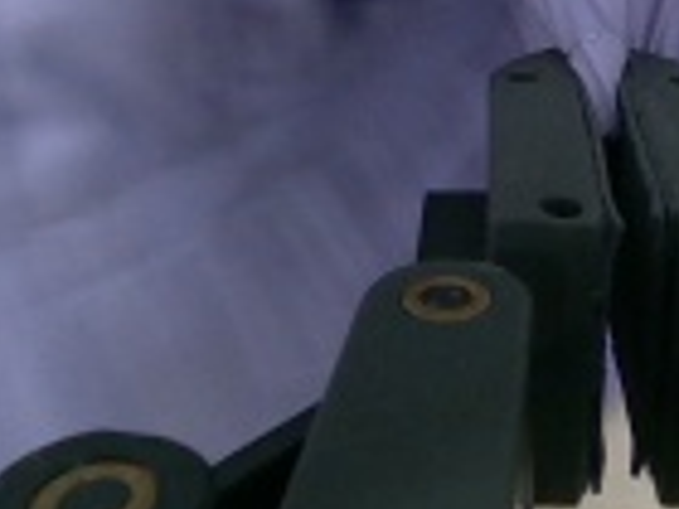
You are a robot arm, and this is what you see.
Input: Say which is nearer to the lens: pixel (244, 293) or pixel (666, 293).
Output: Looks like pixel (666, 293).
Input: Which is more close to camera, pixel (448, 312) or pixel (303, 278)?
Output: Going with pixel (448, 312).
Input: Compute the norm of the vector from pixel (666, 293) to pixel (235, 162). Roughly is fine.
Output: My estimate is 9 cm.
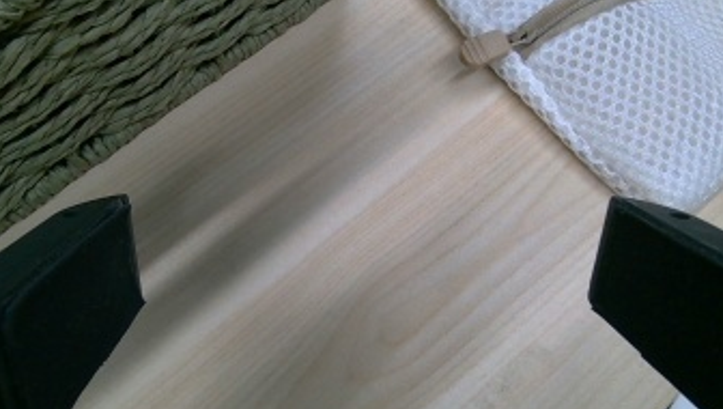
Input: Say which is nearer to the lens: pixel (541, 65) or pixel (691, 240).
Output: Looks like pixel (691, 240).
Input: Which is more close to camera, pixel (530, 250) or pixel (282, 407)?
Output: Going with pixel (282, 407).
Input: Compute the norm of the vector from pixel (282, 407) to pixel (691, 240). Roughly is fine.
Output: My estimate is 11 cm.
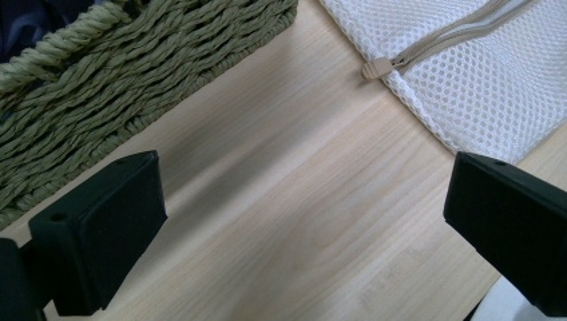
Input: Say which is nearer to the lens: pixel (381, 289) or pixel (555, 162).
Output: Looks like pixel (381, 289).
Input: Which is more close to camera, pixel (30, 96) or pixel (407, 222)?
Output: Going with pixel (30, 96).
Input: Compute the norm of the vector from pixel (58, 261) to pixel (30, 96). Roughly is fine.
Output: My estimate is 6 cm.
